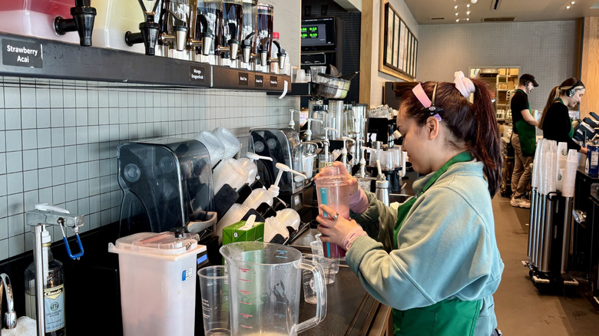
Jaw opening for the clear plastic cup at pixel (x=333, y=200)? -> 0.09 m.
what length is the clear plastic cup at pixel (x=333, y=200) -> 0.26 m.
How far do you reckon the clear plastic cup at pixel (x=333, y=200) is from the clear plastic lid at pixel (x=158, y=242)? -> 0.53 m.
